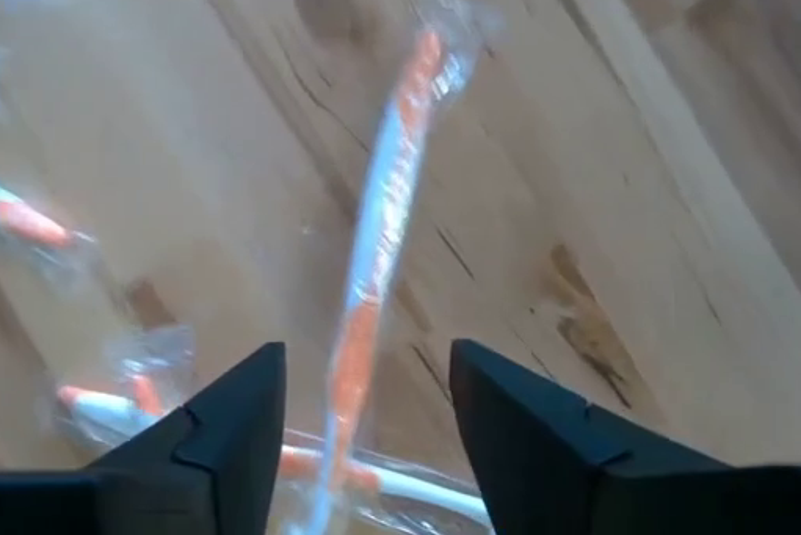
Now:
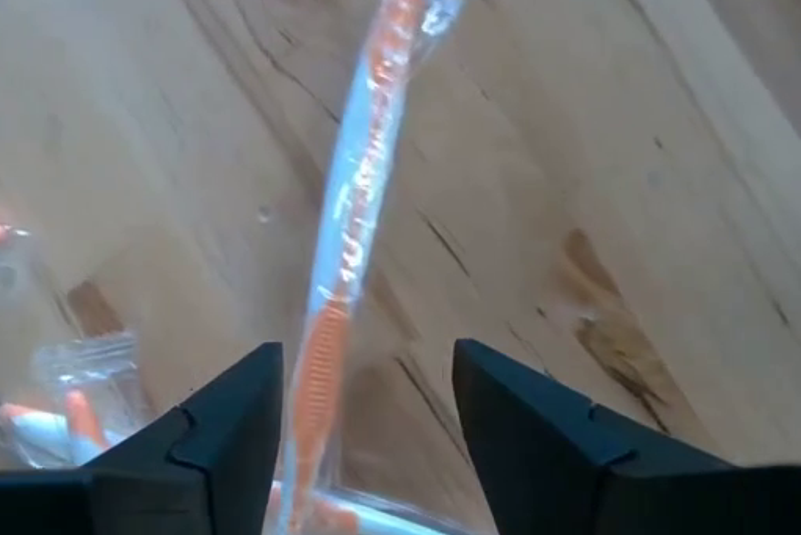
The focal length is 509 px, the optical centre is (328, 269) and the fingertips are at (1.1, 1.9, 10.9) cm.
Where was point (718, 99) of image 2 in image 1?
[671, 147]
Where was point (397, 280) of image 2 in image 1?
[415, 283]
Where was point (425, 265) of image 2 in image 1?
[438, 271]
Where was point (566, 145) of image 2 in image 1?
[553, 176]
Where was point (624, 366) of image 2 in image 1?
[596, 353]
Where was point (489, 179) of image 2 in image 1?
[491, 201]
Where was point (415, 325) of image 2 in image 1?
[429, 319]
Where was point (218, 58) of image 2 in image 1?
[266, 93]
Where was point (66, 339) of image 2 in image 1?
[124, 330]
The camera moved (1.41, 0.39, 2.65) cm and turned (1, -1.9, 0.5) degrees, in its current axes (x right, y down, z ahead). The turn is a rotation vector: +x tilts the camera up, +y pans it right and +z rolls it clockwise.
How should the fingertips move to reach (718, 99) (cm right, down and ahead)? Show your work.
Match in image 1: (671, 147)
Lens distortion: small
Corrected for the turn = (671, 147) rotated by (-1, 1.9, -0.5) degrees = (694, 151)
Parallax in y = 151 − 99 = 52 px
Pixels from centre = 151 − 269 = -118 px
Depth = (focal length × move down − pixels from centre × move ahead) / parallax = (509 × 0.39 − (-118) × 2.65) / 52 = (198.51 − (-312.7)) / 52 = 511.21 / 52 = 9.8 cm
Right of the camera ≈ 7.7 cm
Down from the camera ≈ -3.3 cm
Offset = (right, down, depth) − fingertips = (7.7, -3.3, 9.8) − (1.1, 1.9, 10.9) = (6.6, -5.2, -1.1) cm
If I closed now, would that point be between the fingertips? no
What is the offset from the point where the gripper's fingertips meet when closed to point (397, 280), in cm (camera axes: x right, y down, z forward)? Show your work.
Match in image 1: (415, 283)
Lens distortion: small
Corrected for the turn = (415, 283) rotated by (-1, 1.9, -0.5) degrees = (433, 291)
Parallax in x = 433 − 397 = 36 px
Pixels from centre = 433 − 328 = 105 px
Depth = (focal length × move right − pixels from centre × move ahead) / parallax = (509 × 1.41 − 105 × 2.65) / 36 = (717.69 − 278.25) / 36 = 439.44 / 36 = 12.2 cm
Right of the camera = (x − centre x) × depth / focal length = (397 − 328) × 12.2 / 509 = 1.7 cm
Down from the camera = (y − centre y) × depth / focal length = (280 − 269) × 12.2 / 509 = 0.3 cm
Offset = (right, down, depth) − fingertips = (1.7, 0.3, 12.2) − (1.1, 1.9, 10.9) = (0.6, -1.6, 1.3) cm
If I closed now, would that point be between the fingertips? no
